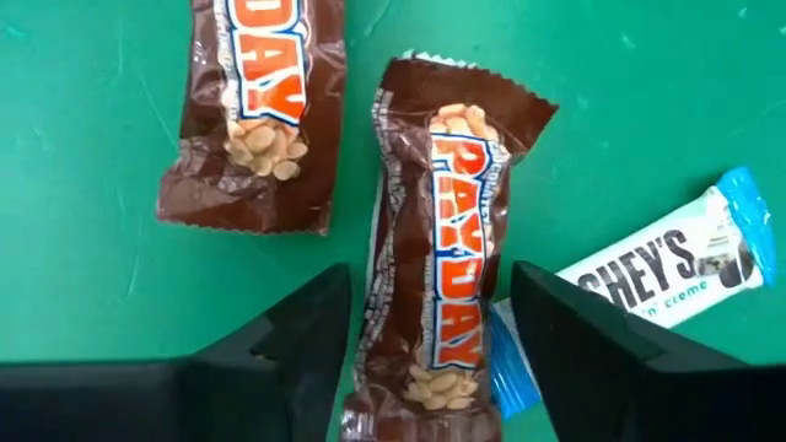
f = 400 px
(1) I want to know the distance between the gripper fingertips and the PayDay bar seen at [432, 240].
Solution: approximately 2.9 centimetres
